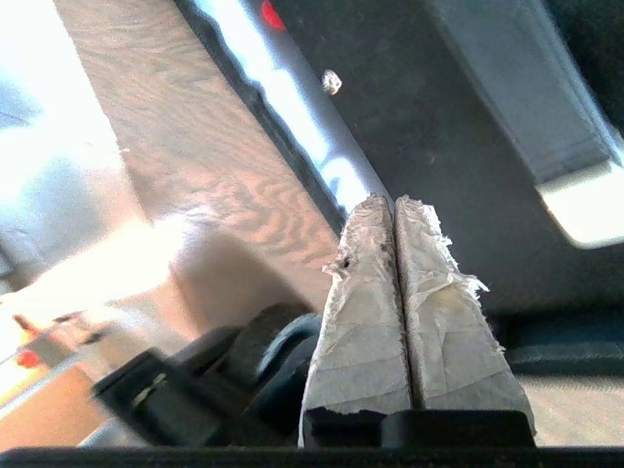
Q1. Given the surface at column 494, row 251 and the surface at column 504, row 34, return the one closer to the camera.
A1. surface at column 504, row 34

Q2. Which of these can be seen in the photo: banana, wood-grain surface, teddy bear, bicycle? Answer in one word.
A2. Surface

Q3. Which object lies further away from the lens, the surface at column 570, row 129 or the point at column 458, row 130?
A3. point at column 458, row 130

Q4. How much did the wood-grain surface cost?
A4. Can't tell from the photo.

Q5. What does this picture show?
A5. A close-up view from a gripper whose worn, pale-wrapped fingers are closed together above a dark object on a wood-grain surface, with blurry items off to the side.

